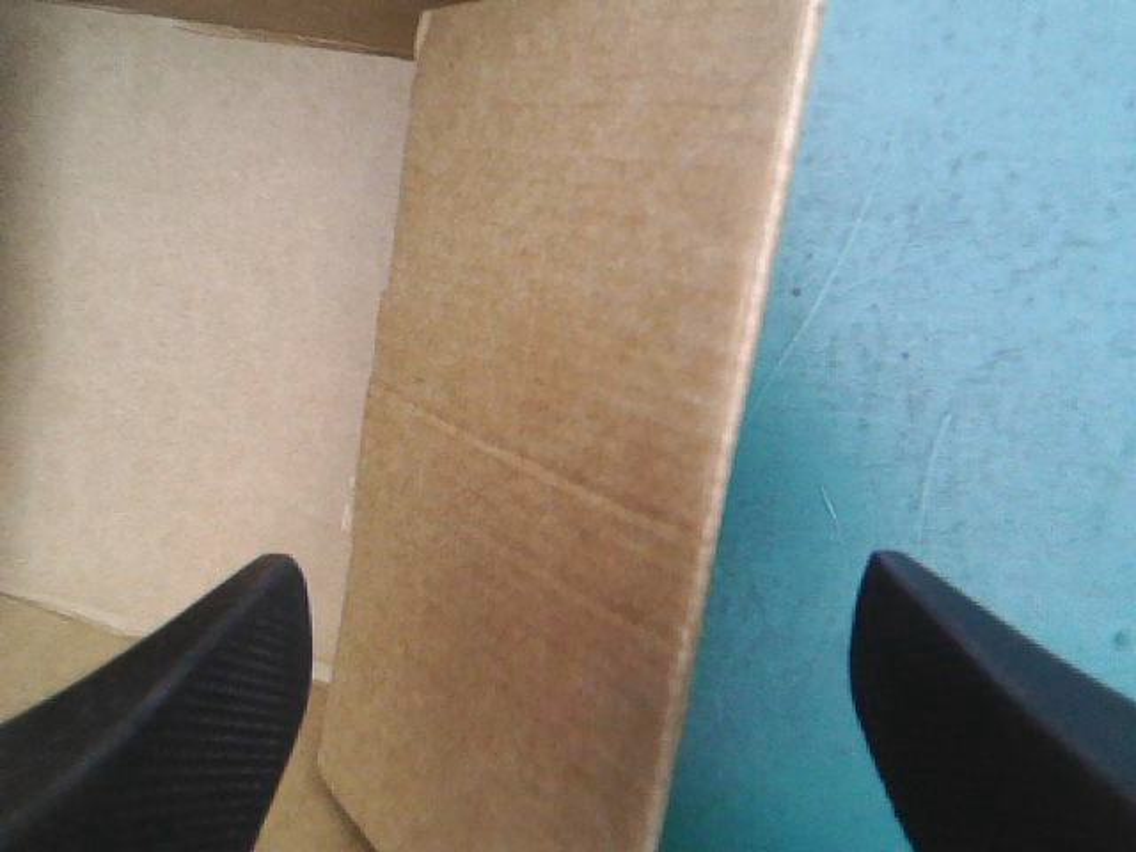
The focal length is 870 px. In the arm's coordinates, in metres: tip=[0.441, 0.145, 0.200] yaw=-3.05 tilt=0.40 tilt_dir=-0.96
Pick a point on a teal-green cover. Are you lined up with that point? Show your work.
Teal-green cover: at (959, 267)
Spot straight below the gripper: (598, 583)
Gap right in the image: about 0.074 m
Gap up in the image: about 0.061 m
Image right, in the arm's axes = (cos(yaw), sin(yaw)) = (cos(-3.05), sin(-3.05)) = (-0.996, -0.091)
Image up, in the arm's axes = (-sin(yaw), cos(yaw)) = (0.091, -0.996)
Move = gap right * image right + gap up * image up = 0.074 * (-0.996, -0.091) + 0.061 * (0.091, -0.996) = (-0.068, -0.067) m
Goal = tip + move = (0.441, 0.145) + (-0.068, -0.067) = (0.373, 0.078) m
Distance to move = sqrt((-0.068)^2 + (-0.067)^2) = 0.095 m
Lined up (within 0.02 m)? 0.095 >= 0.02, so no
